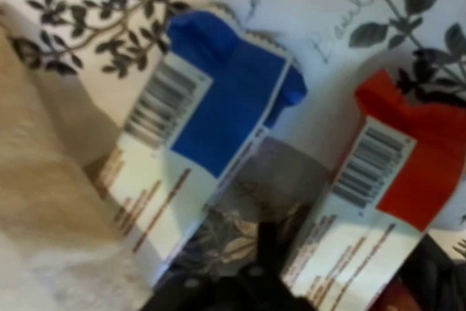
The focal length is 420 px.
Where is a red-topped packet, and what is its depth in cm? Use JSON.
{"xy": [422, 145], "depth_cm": 12.5}
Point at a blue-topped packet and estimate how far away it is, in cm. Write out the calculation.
Location: (226, 81)
Edges: (118, 206), (256, 34)
Apparent span = √((256 - 118)² + (206 - 34)²) = 221 px
Actual span ≈ 6.9 cm
Depth = focal length × actual span / apparent span = 420 × 6.9 / 221 = 13.1 cm
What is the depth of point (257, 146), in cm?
14.5
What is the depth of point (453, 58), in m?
0.117
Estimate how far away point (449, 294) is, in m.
0.126
